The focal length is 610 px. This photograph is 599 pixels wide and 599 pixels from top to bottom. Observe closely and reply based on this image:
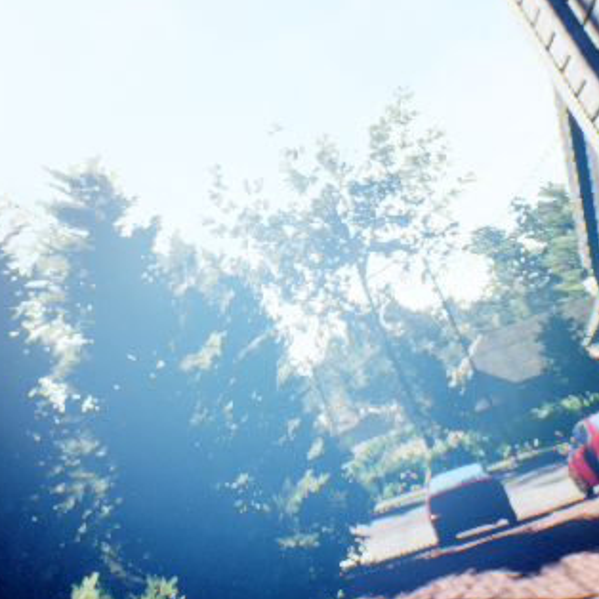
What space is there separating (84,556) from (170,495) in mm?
4661

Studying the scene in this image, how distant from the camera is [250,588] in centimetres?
1087

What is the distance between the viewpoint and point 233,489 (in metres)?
12.2

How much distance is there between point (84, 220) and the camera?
1307cm

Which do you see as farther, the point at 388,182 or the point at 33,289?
the point at 388,182

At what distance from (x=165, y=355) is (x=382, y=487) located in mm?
28436

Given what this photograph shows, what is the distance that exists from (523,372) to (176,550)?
41.1 meters

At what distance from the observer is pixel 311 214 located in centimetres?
3837

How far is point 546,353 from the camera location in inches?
1356

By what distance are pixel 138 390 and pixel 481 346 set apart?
44.1 meters

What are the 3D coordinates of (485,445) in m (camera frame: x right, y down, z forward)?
(10.55, 8.14, 38.03)

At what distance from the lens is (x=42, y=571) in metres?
6.07

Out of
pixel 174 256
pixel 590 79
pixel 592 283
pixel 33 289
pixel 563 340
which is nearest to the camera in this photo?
pixel 590 79

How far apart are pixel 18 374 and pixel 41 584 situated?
2.19m

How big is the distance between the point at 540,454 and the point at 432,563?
23.0 m

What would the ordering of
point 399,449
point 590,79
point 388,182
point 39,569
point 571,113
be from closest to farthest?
point 590,79, point 571,113, point 39,569, point 388,182, point 399,449

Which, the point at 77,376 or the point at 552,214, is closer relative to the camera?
the point at 77,376

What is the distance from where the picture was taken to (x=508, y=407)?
155ft

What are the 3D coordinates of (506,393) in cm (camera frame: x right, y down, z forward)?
(1468, 642, 4700)

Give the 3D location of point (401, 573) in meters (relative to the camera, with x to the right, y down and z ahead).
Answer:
(2.04, 5.63, 13.95)

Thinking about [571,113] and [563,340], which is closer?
[571,113]

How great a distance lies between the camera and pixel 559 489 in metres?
24.0

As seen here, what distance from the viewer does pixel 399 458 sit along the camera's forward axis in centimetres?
3874
